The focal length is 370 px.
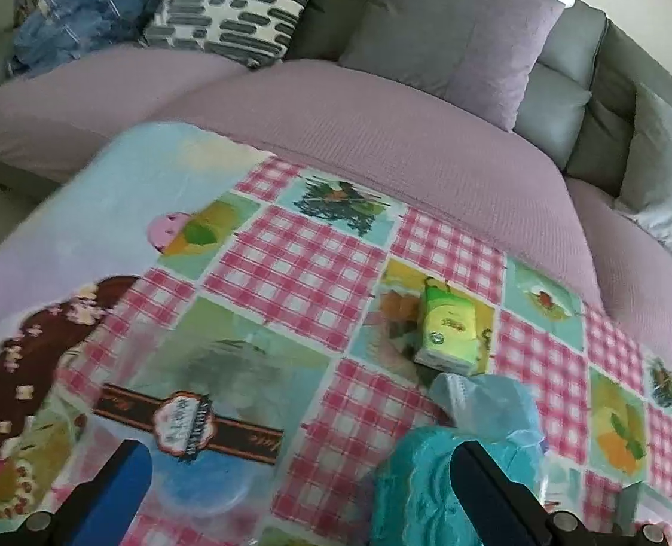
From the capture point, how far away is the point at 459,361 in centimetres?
25.7

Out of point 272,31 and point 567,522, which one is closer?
point 567,522

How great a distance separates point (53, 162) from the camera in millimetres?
591

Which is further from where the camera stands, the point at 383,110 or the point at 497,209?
the point at 383,110

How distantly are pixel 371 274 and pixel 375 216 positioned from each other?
3.23 inches

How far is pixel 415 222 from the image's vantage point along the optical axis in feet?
1.28

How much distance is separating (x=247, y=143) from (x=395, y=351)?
339mm

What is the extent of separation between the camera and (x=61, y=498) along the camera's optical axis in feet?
0.48

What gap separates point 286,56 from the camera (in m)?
0.88

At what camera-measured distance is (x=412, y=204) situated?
1.445 feet

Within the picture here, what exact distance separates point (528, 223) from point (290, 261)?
365mm

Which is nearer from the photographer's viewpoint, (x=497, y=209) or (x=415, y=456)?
(x=415, y=456)

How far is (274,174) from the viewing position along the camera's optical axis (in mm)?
397

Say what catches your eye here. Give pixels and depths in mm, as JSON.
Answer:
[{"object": "checked worktop", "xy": [295, 265], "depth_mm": 307}, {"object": "light blue face mask", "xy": [492, 408], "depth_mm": 222}, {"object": "teal soft pack", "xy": [426, 528], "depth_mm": 117}, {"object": "green tissue pack", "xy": [453, 331], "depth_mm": 272}]

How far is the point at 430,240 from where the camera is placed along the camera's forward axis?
37.6 cm

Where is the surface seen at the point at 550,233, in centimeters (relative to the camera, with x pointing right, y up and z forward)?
(32.2, 7.2, 48.5)

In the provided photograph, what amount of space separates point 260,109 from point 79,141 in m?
0.36

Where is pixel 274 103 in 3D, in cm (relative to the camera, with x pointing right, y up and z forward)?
(-9.4, 28.7, 56.2)
